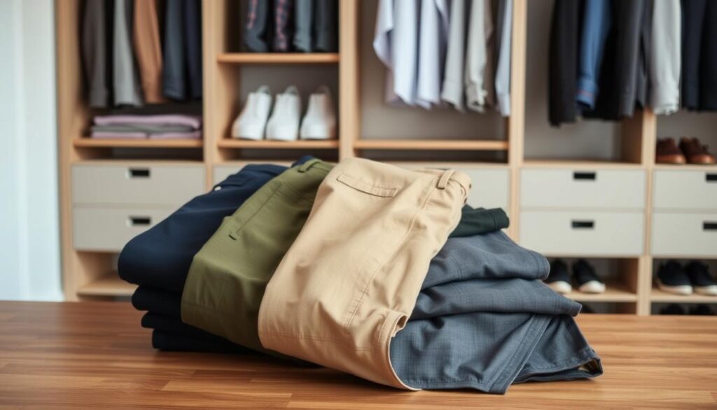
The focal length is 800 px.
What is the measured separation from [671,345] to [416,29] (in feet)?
7.88

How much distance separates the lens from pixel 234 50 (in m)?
3.62

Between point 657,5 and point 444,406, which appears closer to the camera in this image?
point 444,406

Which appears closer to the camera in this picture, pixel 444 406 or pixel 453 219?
pixel 444 406

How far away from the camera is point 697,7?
10.3ft

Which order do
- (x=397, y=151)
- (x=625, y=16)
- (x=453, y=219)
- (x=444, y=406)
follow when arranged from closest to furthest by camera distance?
(x=444, y=406) → (x=453, y=219) → (x=625, y=16) → (x=397, y=151)

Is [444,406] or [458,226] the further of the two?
[458,226]

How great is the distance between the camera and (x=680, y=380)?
92 cm

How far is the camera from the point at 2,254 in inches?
117

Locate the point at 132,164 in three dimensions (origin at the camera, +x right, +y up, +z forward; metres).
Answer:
(-0.94, 0.17, 3.34)

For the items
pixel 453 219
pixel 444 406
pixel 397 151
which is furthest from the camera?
pixel 397 151

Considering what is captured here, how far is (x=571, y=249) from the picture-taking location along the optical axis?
323 centimetres

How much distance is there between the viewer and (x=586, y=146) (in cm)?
363

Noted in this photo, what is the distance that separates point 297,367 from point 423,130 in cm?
280

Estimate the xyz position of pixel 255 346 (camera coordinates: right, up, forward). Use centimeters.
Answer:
(-13, -17, 99)

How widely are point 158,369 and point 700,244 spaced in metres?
2.75

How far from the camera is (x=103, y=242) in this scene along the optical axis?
337cm

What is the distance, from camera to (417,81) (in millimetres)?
3289

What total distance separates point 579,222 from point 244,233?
2.47 meters

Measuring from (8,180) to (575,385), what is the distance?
266 centimetres

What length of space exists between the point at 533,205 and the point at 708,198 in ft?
2.26

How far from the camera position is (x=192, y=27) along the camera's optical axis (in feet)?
11.0

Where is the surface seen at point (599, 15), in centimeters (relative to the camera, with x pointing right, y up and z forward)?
(96, 75, 318)
